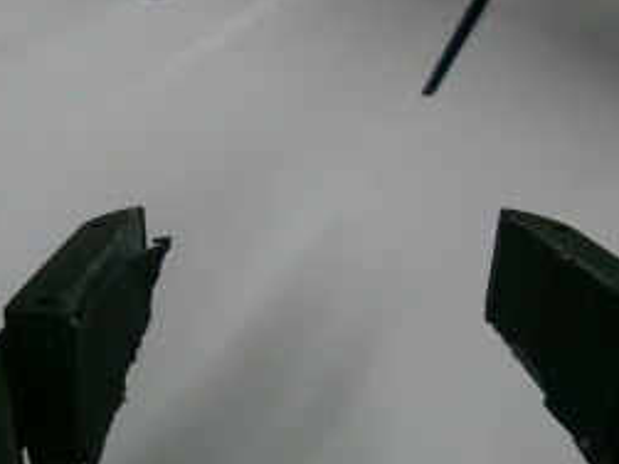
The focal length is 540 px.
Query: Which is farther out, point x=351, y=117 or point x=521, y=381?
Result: It would be point x=351, y=117.
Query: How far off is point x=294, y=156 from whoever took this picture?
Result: Roughly 9.7 inches.
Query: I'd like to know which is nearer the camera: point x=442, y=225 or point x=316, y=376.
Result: I'd say point x=316, y=376.
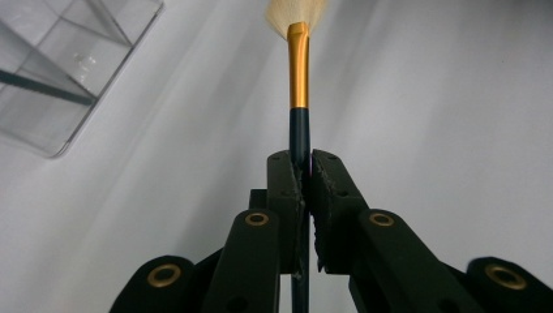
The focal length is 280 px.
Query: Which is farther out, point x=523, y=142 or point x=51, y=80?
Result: It would be point x=523, y=142.
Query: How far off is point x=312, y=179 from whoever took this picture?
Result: Roughly 3.7 inches.
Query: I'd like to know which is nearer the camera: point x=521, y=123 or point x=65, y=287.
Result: I'd say point x=65, y=287.
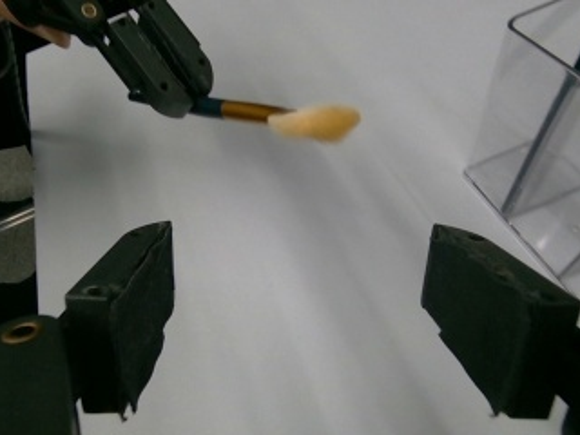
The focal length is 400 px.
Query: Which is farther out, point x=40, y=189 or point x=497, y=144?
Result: It would be point x=40, y=189.
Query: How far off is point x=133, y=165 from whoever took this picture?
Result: Roughly 12.5 inches.
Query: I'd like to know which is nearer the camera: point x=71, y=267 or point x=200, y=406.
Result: I'd say point x=200, y=406.
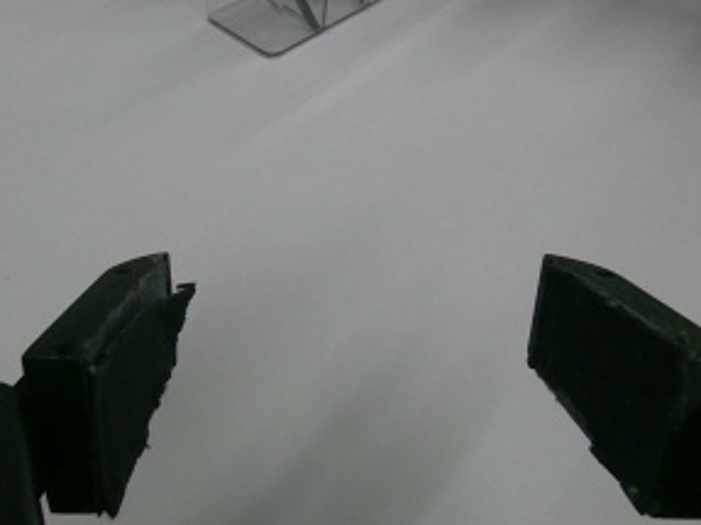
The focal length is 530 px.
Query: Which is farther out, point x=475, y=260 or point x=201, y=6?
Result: It would be point x=201, y=6.
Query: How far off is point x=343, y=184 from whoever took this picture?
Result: Roughly 9.7 inches.
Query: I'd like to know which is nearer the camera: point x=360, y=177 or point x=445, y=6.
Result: I'd say point x=360, y=177.
